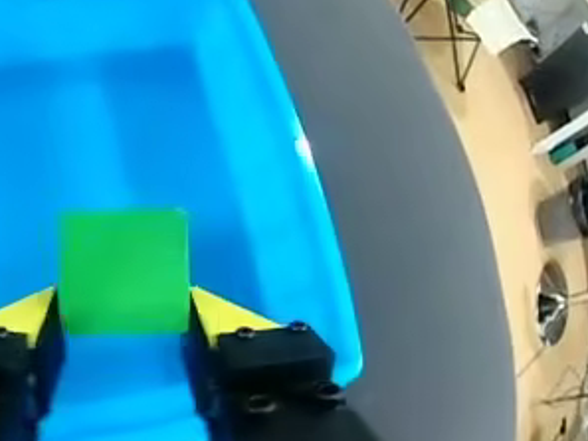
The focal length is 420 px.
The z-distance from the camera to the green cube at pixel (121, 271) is 10.7 cm.
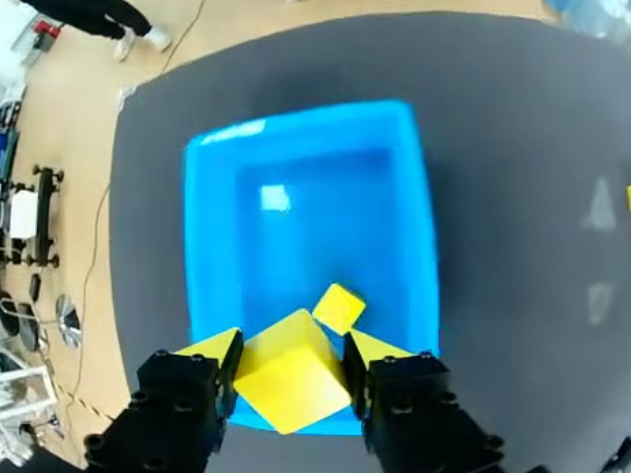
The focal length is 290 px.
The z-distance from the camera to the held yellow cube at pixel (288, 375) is 9.6 cm.
